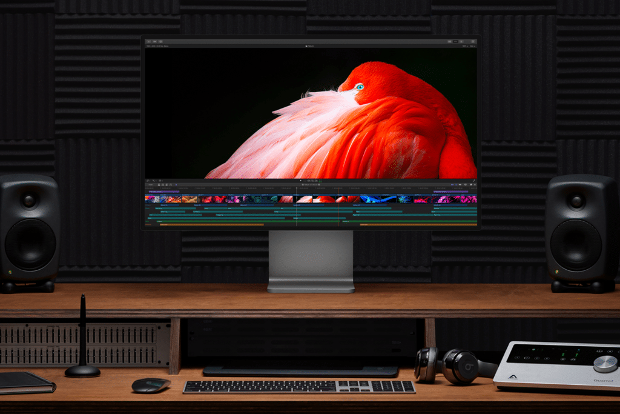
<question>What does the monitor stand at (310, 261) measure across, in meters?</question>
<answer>0.182 meters wide.</answer>
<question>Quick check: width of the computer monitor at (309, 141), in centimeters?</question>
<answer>73.4 centimeters, roughly.</answer>
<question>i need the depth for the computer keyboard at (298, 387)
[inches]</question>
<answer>Maybe 59.4 inches.</answer>
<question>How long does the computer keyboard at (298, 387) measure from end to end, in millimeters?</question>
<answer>About 412 millimeters, I think.</answer>
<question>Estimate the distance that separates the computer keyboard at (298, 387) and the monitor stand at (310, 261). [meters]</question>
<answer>About 0.393 meters.</answer>
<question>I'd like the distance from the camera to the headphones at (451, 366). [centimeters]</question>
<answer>Roughly 153.6 centimeters.</answer>
